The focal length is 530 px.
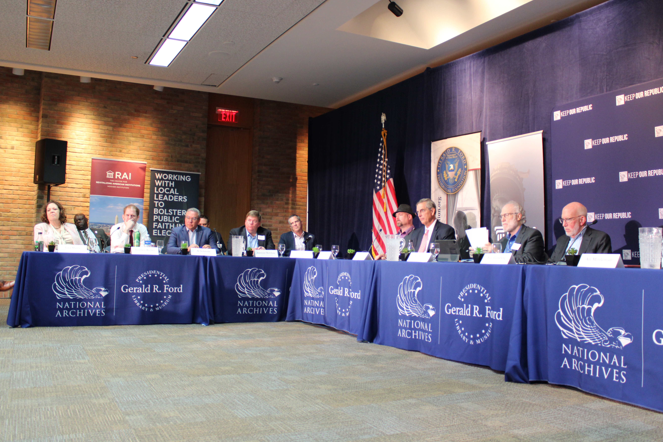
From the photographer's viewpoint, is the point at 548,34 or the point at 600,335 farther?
the point at 548,34

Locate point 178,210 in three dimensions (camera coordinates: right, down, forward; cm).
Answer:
(-259, -17, 913)

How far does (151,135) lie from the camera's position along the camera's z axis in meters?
9.03

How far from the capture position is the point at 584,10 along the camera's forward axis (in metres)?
5.15

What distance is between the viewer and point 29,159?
27.7 feet

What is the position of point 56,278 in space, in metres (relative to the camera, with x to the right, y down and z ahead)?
(-2.45, 0.51, 4.82)

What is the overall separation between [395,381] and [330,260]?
2185 millimetres

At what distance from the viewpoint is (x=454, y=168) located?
6516 millimetres

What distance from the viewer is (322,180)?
9.50 m

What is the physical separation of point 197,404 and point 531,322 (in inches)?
74.5

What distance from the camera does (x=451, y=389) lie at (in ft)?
9.47

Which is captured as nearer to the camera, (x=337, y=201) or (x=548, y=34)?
(x=548, y=34)

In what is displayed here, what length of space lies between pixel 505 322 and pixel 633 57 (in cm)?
301

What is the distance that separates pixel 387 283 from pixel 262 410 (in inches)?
80.7

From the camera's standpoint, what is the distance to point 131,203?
28.0ft

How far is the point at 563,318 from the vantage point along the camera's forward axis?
2910 millimetres

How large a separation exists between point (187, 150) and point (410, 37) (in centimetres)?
447

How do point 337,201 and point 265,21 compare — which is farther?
point 337,201

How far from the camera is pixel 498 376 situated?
3.23 metres

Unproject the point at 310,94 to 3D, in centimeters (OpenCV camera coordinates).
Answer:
(-36, -216, 904)

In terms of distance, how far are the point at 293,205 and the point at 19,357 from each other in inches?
265

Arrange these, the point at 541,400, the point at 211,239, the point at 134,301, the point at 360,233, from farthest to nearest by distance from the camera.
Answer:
the point at 360,233, the point at 211,239, the point at 134,301, the point at 541,400

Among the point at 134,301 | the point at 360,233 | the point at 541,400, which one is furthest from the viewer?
the point at 360,233
